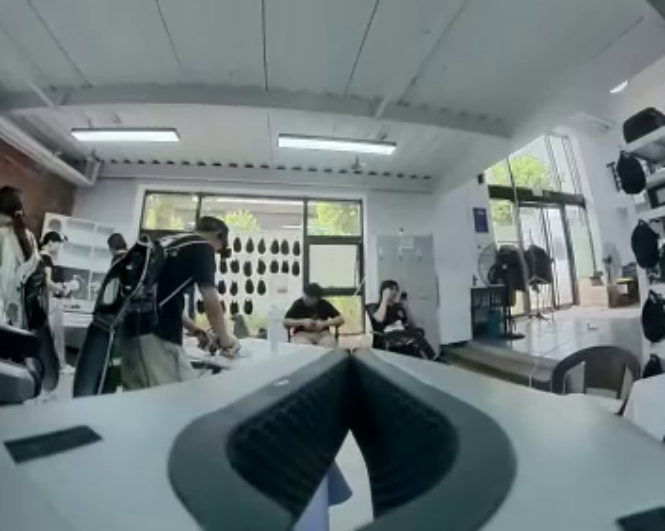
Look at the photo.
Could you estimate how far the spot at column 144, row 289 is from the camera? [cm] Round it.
Around 115 centimeters.
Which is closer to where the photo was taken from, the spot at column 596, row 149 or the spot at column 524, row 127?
The spot at column 524, row 127.
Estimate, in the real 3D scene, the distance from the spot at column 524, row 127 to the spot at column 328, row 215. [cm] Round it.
Around 301 centimeters.
